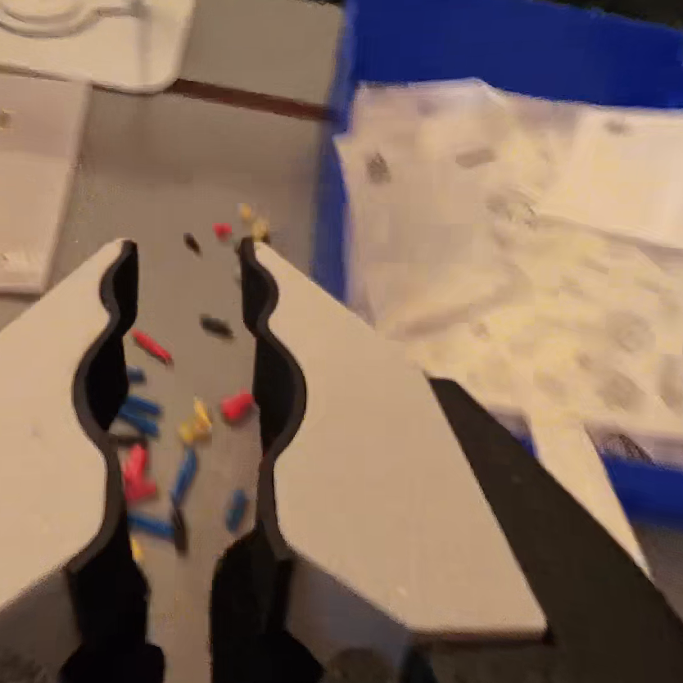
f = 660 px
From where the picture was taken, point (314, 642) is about 75 millimetres away.
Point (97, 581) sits 68 millimetres from the camera.
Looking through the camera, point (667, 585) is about 333 millimetres away.
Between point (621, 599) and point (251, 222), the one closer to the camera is point (621, 599).
